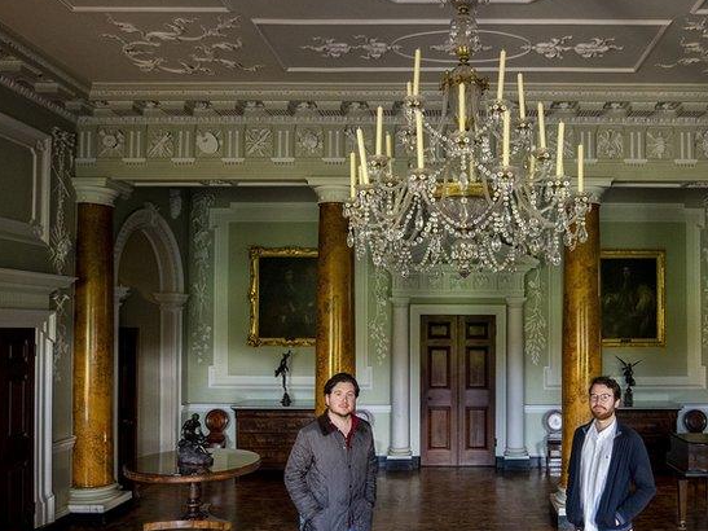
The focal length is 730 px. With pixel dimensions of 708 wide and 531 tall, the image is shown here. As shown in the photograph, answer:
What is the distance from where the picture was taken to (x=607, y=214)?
957cm

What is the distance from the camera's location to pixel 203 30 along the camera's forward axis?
5.62m

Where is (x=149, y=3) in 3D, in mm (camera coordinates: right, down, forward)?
(-1339, -1748, 5200)

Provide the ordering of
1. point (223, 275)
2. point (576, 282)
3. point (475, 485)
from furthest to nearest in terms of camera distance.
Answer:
point (223, 275) > point (475, 485) > point (576, 282)

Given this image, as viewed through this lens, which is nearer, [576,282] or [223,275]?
[576,282]

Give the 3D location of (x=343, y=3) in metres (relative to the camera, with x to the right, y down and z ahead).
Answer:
(-0.05, -1.76, 5.02)

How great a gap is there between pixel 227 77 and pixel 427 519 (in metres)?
4.42

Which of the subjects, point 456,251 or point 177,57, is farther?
point 177,57

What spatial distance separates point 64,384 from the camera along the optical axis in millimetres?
7168

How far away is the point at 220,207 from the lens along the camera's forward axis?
10279mm

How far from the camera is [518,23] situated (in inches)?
202

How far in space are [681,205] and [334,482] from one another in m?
7.62

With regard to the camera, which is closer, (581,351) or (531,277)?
(581,351)

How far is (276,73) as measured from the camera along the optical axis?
21.2 ft

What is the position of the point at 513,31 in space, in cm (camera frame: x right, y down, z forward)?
(117, -171, 528)

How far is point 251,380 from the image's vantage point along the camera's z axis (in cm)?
1006

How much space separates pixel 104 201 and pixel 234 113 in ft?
5.10

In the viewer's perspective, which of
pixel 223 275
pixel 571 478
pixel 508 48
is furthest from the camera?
pixel 223 275

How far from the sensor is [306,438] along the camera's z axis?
142 inches

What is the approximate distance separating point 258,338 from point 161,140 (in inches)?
140

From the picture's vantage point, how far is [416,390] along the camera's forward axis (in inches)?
386

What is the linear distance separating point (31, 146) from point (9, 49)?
1066 millimetres

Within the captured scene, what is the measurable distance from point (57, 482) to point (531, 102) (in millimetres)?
5548
